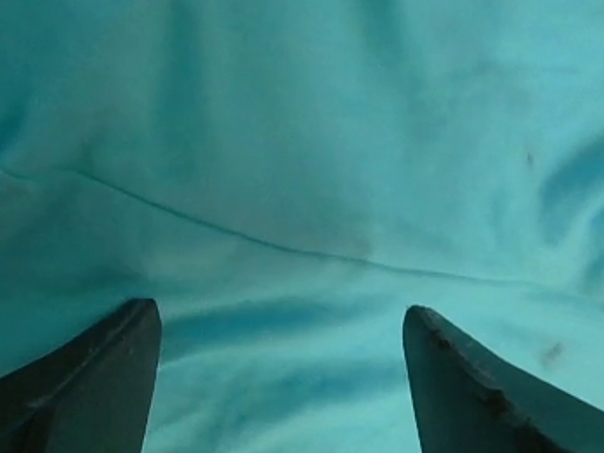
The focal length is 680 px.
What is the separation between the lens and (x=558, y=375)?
9.04 inches

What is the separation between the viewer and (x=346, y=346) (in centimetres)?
17.4

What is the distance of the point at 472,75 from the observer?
0.529ft

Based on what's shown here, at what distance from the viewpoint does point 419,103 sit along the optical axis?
0.156 meters

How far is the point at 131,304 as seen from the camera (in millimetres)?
139

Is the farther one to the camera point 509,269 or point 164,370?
point 509,269

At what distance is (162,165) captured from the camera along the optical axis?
0.131m

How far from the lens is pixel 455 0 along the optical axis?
0.491 ft

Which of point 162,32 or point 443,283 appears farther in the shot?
point 443,283

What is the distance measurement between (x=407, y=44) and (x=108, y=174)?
7.0cm

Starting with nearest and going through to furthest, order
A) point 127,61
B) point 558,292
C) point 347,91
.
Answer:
1. point 127,61
2. point 347,91
3. point 558,292

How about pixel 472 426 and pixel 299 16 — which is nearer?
pixel 472 426

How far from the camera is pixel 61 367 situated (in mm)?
101

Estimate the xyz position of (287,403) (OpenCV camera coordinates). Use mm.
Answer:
(-4, 46, 175)

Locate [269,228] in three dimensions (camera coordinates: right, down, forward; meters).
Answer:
(-0.007, 0.000, 0.149)

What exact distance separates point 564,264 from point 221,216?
0.120 m

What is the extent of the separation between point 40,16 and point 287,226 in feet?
0.220

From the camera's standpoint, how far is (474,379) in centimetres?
10.0

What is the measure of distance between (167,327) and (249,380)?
2.8 cm

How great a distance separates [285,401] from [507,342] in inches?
3.08

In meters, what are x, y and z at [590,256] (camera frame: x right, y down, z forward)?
(0.090, 0.009, 0.213)

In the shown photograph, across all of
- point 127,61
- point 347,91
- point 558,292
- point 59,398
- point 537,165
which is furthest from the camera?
point 558,292

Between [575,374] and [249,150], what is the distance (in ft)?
0.515
